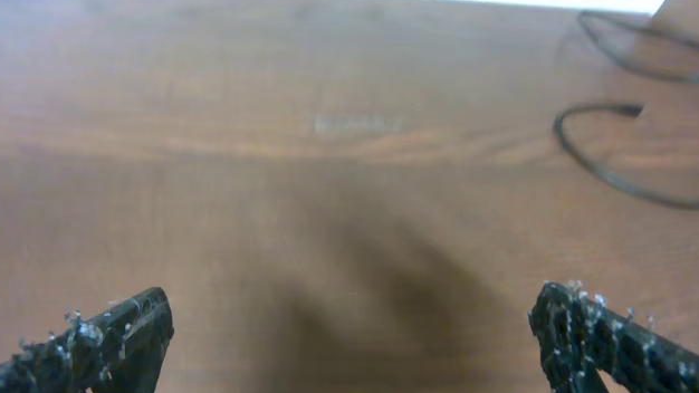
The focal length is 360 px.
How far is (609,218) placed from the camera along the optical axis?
0.279 metres

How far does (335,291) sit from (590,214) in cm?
20.8

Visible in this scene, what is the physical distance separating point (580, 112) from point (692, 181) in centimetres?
11.1

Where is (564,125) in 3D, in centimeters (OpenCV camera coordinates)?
(20.8, -6.9, 35.1)

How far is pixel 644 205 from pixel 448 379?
228 mm

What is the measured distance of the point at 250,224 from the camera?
241 millimetres

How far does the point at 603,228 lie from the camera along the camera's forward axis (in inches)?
10.68

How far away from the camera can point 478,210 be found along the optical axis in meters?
0.271

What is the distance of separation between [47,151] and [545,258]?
1.204ft

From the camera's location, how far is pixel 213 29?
403mm

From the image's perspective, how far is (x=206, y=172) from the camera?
0.874 feet

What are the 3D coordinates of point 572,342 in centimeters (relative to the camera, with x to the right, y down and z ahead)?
(4.9, 3.2, 8.0)

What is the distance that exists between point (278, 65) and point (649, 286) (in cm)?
35.8

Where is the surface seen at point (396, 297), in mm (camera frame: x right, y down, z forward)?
(28, 61, 219)

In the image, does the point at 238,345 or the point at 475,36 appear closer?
the point at 238,345

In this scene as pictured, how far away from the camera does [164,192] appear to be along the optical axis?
25.0cm

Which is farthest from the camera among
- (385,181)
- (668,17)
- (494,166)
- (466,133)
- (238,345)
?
(668,17)

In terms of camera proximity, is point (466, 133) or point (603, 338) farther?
point (466, 133)

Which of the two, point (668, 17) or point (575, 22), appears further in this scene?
point (668, 17)

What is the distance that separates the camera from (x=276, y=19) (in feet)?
1.417

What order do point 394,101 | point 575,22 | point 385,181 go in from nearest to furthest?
point 385,181
point 394,101
point 575,22

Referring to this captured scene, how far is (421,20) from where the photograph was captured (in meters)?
0.473
